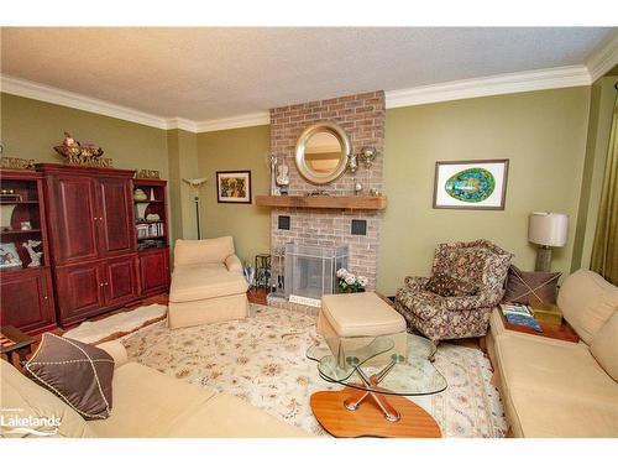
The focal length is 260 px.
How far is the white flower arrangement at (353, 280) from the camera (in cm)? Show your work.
Edges: (336, 280), (368, 280)
True span: about 36.1 cm
Apparent span = 368 - 336 = 32 px
Distance = focal length * true span / apparent span = 260 * 36.1 / 32 = 293.3 cm
